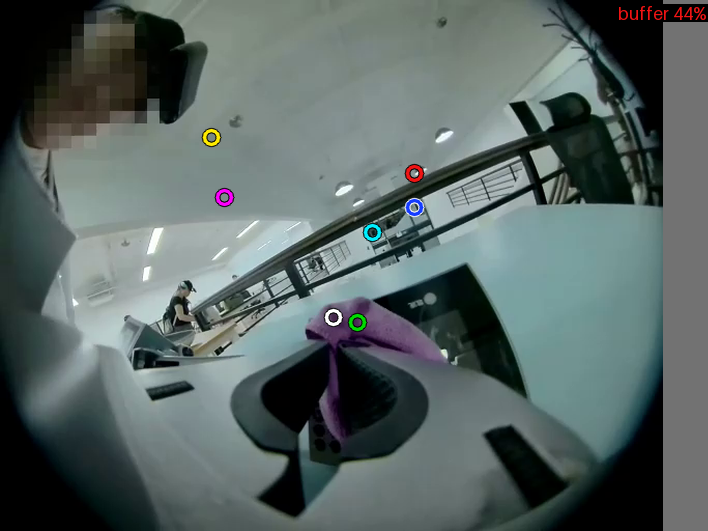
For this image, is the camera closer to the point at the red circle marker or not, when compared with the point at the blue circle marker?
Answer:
yes
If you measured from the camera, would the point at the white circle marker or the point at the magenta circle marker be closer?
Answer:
Between the point at the white circle marker and the point at the magenta circle marker, the one more in the foreground is the point at the white circle marker.
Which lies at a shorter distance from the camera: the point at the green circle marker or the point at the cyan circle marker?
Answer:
Comparing the point at the green circle marker with the point at the cyan circle marker, the nearer to the camera is the point at the green circle marker.
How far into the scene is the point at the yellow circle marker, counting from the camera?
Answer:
The image puts the point at the yellow circle marker at a depth of 1.73 m.
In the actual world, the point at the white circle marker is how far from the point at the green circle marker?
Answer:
The 3D distance between the point at the white circle marker and the point at the green circle marker comes to 0.02 m.
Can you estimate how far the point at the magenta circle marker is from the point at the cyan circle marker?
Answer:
The distance separating the point at the cyan circle marker and the point at the magenta circle marker is roughly 6.41 m.
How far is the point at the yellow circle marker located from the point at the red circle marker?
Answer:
A string stretched from the point at the yellow circle marker to the point at the red circle marker would measure 6.66 m.
